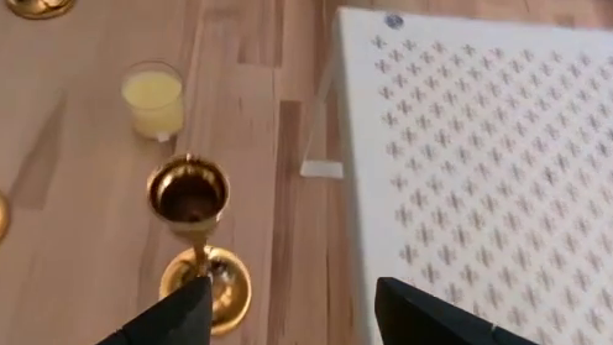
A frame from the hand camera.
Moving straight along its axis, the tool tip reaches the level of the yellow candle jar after 25 centimeters.
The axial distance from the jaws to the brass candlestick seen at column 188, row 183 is 6 centimeters.
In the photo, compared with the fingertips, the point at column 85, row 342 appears lower.
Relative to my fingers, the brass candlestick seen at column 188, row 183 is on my left.
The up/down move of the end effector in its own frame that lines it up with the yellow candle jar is 5 centimeters up.
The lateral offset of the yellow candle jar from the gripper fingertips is 10 centimeters left.
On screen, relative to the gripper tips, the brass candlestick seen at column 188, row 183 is higher.
